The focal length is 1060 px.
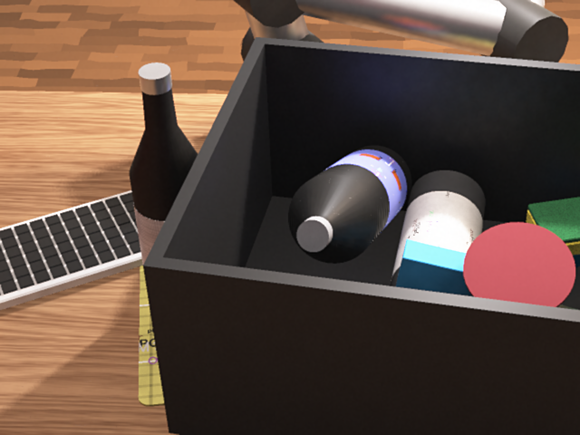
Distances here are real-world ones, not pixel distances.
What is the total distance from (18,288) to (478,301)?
56.4 centimetres

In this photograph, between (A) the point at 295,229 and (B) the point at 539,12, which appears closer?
(A) the point at 295,229

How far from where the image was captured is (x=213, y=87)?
2.922 metres

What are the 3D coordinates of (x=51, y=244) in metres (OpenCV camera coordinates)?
(-0.280, 0.031, 1.247)

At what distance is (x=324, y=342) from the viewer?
91.8 centimetres

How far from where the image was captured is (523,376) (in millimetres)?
891

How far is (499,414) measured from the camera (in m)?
0.926

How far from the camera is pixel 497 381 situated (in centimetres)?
90.2

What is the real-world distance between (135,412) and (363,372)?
267 millimetres

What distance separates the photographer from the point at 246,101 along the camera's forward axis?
1.144 meters

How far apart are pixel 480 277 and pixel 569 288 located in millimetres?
81

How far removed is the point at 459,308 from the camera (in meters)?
0.860

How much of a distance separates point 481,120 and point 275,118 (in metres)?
0.241

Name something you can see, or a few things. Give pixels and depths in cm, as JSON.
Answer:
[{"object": "block", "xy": [432, 269], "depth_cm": 102.3}, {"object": "bottle", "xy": [349, 204], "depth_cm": 99.9}, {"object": "coaster", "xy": [519, 265], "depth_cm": 99.4}]

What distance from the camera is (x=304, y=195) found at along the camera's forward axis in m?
1.018

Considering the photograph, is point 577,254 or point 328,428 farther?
point 577,254

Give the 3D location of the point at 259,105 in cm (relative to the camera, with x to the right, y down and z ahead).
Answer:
(-3.5, -12.7, 120.9)

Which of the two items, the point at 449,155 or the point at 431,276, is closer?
the point at 431,276
